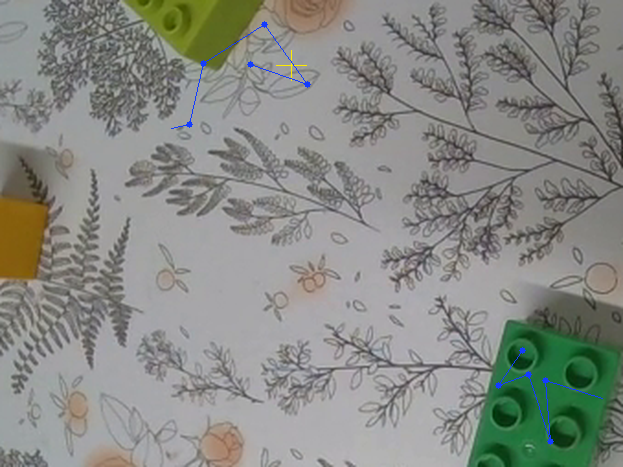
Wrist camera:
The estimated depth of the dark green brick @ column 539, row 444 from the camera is eighteen centimetres.
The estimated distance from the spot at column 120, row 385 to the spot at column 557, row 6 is twenty-one centimetres.
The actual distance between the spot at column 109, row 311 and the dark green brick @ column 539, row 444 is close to eighteen centimetres.
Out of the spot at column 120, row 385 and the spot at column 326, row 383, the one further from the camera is the spot at column 120, row 385.
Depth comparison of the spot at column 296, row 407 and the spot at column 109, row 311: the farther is the spot at column 109, row 311.
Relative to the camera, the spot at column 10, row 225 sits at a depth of thirty centimetres.
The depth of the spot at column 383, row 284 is twenty-three centimetres.
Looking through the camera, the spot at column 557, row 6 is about twenty-one centimetres away.
